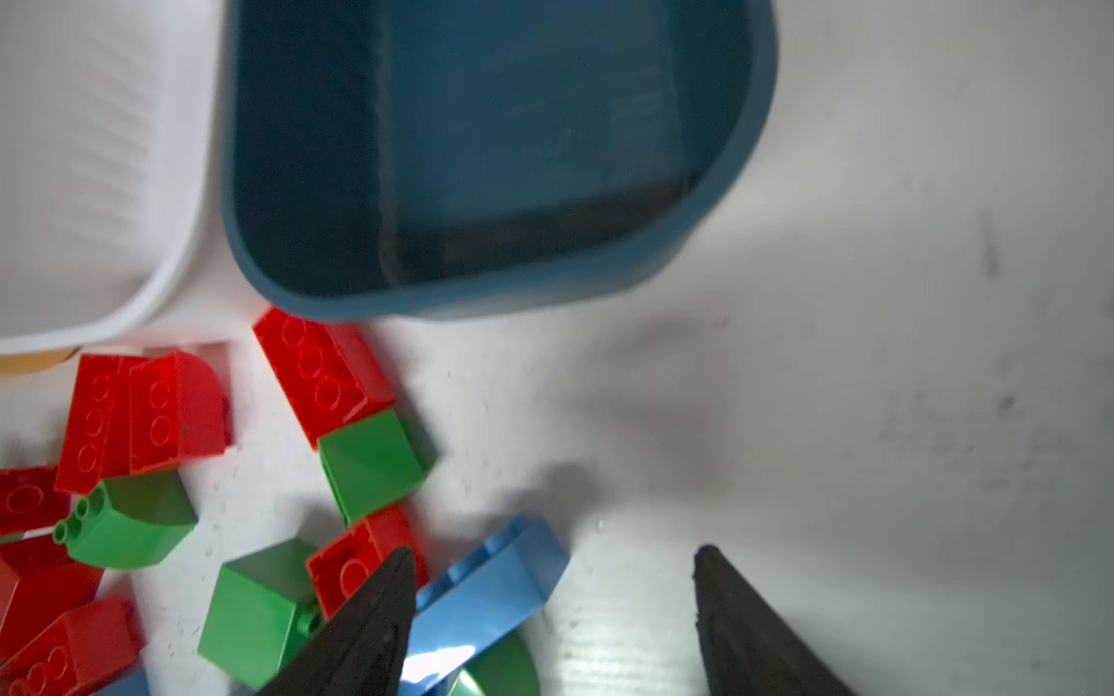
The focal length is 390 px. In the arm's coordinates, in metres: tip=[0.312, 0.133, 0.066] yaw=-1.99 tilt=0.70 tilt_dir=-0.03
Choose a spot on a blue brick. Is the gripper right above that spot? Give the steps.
Blue brick: at (493, 590)
Where the gripper would land: (597, 510)
Offset right in the image: about -0.026 m
Offset up in the image: about -0.017 m
Image right, in the arm's axes = (cos(yaw), sin(yaw)) = (cos(-1.99), sin(-1.99)) = (-0.407, -0.913)
Image up, in the arm's axes = (-sin(yaw), cos(yaw)) = (0.913, -0.407)
Move = offset right * image right + offset up * image up = -0.026 * (-0.407, -0.913) + (-0.017) * (0.913, -0.407) = (-0.005, 0.031) m
Target = tip + move = (0.312, 0.133) + (-0.005, 0.031) = (0.307, 0.164) m
Distance to move = sqrt((-0.005)^2 + 0.031^2) = 0.031 m
Lined up (within 0.02 m)? 0.031 >= 0.02, so no
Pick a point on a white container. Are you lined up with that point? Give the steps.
White container: at (110, 68)
Where the gripper would land: (597, 510)
Offset right in the image: about -0.270 m
Offset up in the image: about 0.217 m
Image right, in the arm's axes = (cos(yaw), sin(yaw)) = (cos(-1.99), sin(-1.99)) = (-0.407, -0.913)
Image up, in the arm's axes = (-sin(yaw), cos(yaw)) = (0.913, -0.407)
Move = offset right * image right + offset up * image up = -0.270 * (-0.407, -0.913) + 0.217 * (0.913, -0.407) = (0.308, 0.158) m
Target = tip + move = (0.312, 0.133) + (0.308, 0.158) = (0.620, 0.291) m
Distance to move = sqrt(0.308^2 + 0.158^2) = 0.346 m
Lined up (within 0.02 m)? 0.346 >= 0.02, so no
